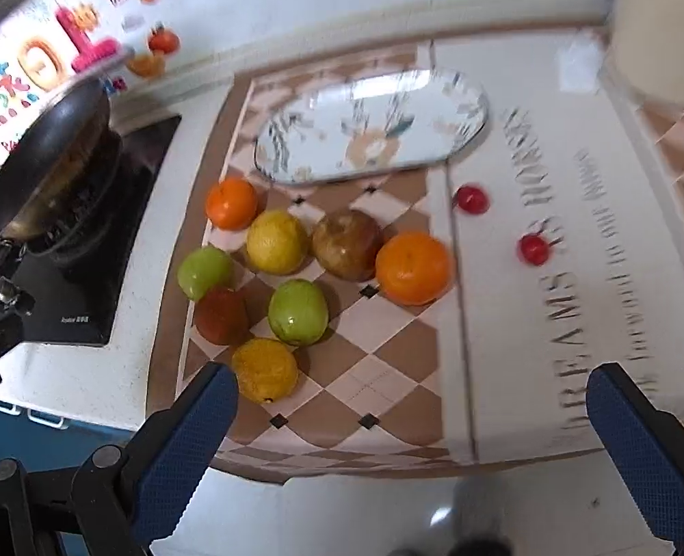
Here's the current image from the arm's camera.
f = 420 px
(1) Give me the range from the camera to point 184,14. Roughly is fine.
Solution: The depth is 55 centimetres.
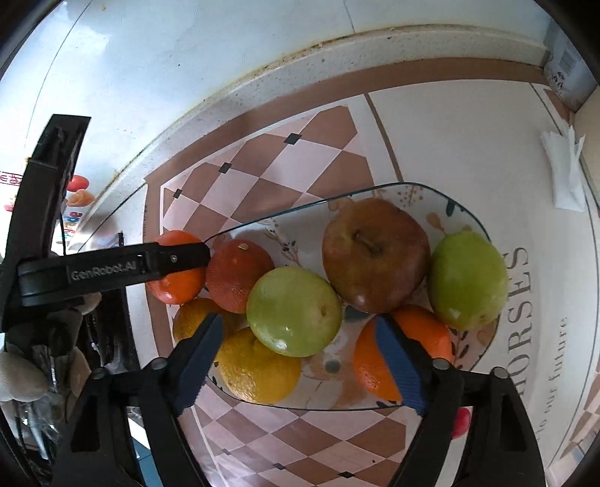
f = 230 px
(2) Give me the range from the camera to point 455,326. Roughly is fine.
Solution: The depth is 10 centimetres.
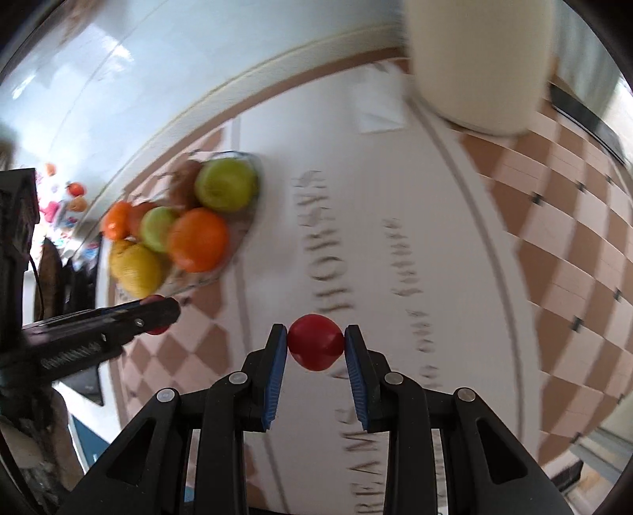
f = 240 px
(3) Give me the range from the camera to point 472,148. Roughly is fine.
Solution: The depth is 17 centimetres.
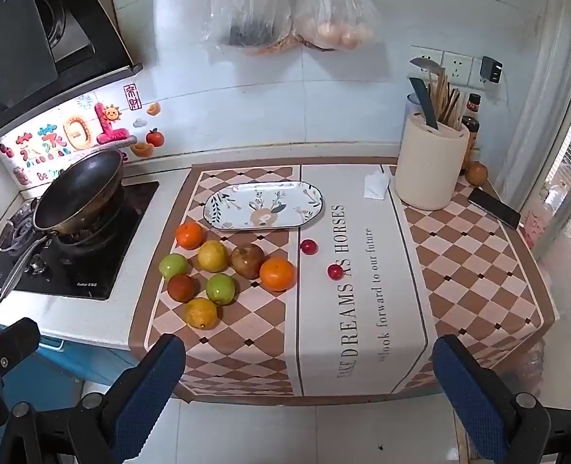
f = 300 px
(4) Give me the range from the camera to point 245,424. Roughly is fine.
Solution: The depth is 102 centimetres.
